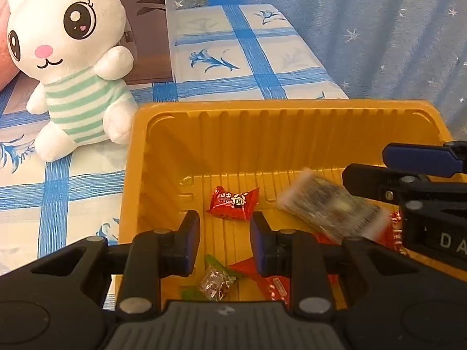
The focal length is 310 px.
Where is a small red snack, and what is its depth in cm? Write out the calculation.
Location: (228, 205)
Endpoints: (211, 200), (256, 204)
Apparent size = √((256 - 211)² + (204 - 200)²) = 45 px
Physical size ≈ 3.6 cm
Distance = focal length × physical size / apparent size = 310 × 3.6 / 45 = 24.8 cm
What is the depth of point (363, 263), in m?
0.075
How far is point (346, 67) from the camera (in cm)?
59.9
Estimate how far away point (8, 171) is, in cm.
26.6
